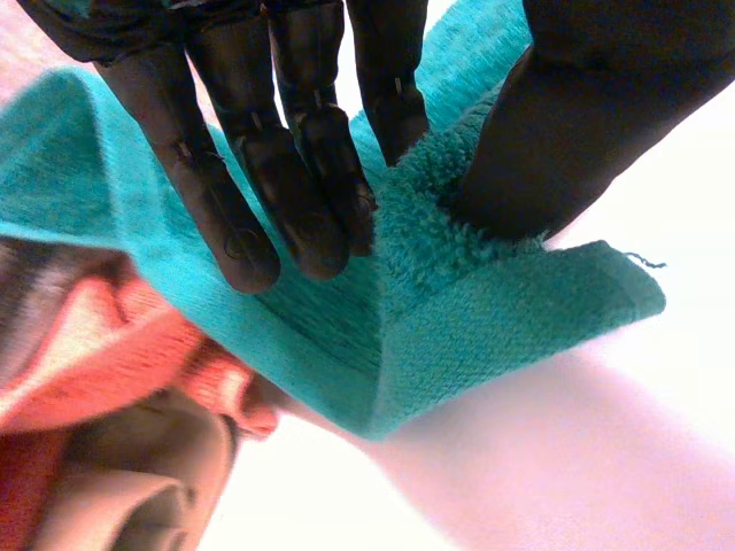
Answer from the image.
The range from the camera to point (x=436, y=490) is 13.6 cm.
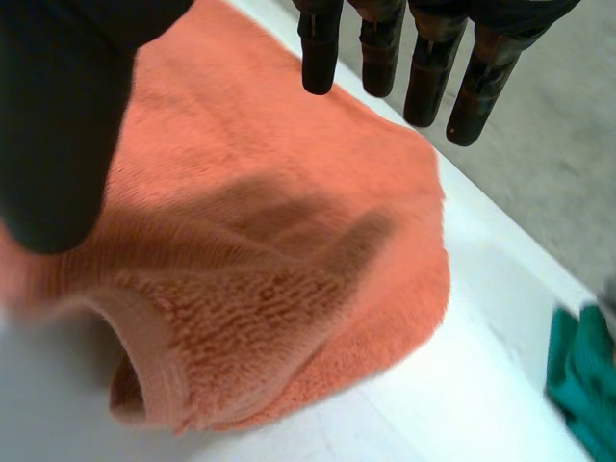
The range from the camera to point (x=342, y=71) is 62.5 cm.
